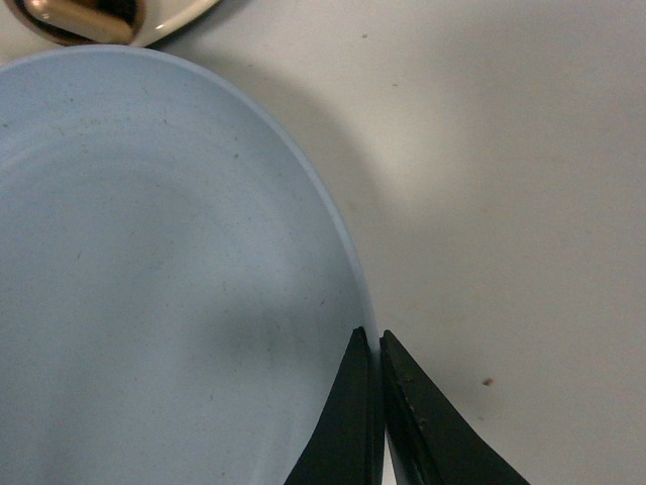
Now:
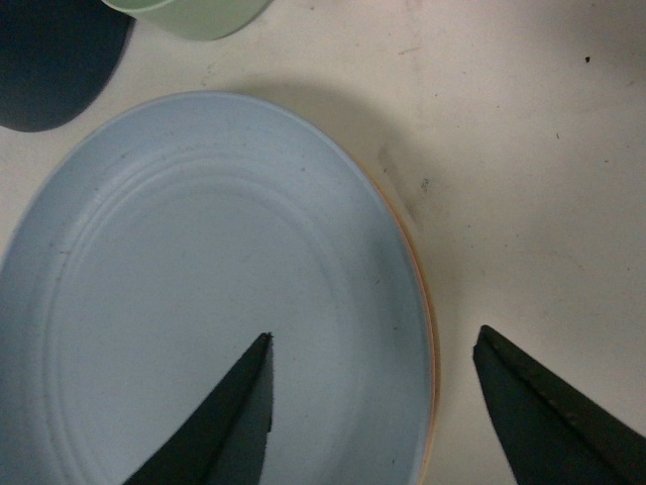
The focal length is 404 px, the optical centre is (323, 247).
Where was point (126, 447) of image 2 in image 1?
out of view
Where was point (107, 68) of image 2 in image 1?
out of view
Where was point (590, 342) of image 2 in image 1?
out of view
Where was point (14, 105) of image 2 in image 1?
out of view
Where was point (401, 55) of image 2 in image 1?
out of view
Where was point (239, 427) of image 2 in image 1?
on the gripper
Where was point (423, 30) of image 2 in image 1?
out of view
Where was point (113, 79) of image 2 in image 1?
out of view
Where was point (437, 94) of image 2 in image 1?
out of view
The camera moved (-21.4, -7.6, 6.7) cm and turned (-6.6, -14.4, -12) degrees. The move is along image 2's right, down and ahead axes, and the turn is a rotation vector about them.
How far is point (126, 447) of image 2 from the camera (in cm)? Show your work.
Match in image 1: out of view, so can't triangulate
Estimated depth ≈ 19.9 cm
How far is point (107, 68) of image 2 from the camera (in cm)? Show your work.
Match in image 1: out of view, so can't triangulate
Estimated depth ≈ 26.9 cm
